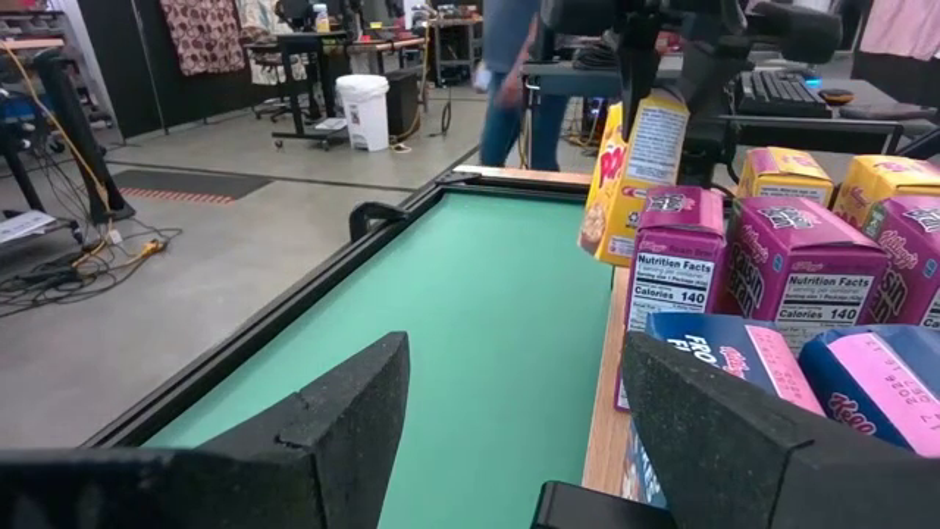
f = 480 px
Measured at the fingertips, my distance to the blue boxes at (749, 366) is 81 millimeters.
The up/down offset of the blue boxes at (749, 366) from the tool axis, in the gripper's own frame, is 21 millimeters down.
